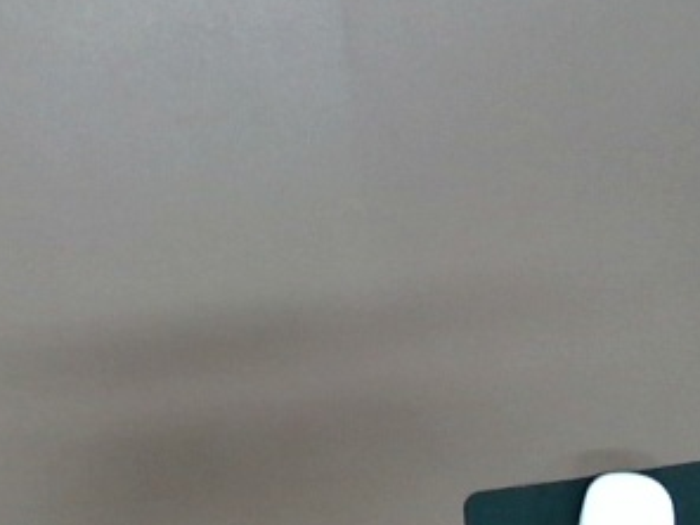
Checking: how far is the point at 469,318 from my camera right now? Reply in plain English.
The depth of the point at 469,318 is 23 inches.
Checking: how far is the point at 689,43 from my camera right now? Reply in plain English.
The depth of the point at 689,43 is 22 inches.
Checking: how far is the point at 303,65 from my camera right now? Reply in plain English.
The depth of the point at 303,65 is 21 inches.
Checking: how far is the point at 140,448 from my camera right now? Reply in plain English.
The depth of the point at 140,448 is 22 inches.
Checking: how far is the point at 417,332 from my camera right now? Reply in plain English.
The depth of the point at 417,332 is 23 inches.
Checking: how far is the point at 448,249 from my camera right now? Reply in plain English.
The depth of the point at 448,249 is 23 inches.
